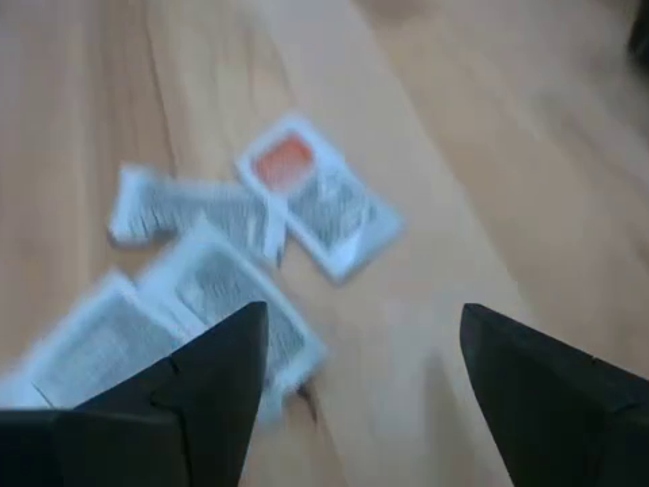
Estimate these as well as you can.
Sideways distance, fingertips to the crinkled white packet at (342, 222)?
0.4 cm left.
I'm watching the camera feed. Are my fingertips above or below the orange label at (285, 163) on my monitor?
In the picture, the fingertips are below the orange label at (285, 163).
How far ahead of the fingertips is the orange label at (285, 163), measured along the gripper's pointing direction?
Approx. 6.9 cm.
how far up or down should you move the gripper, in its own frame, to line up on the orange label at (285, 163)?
2.6 cm up in the wrist view.
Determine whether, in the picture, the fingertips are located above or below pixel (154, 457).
In the picture, the fingertips are above pixel (154, 457).
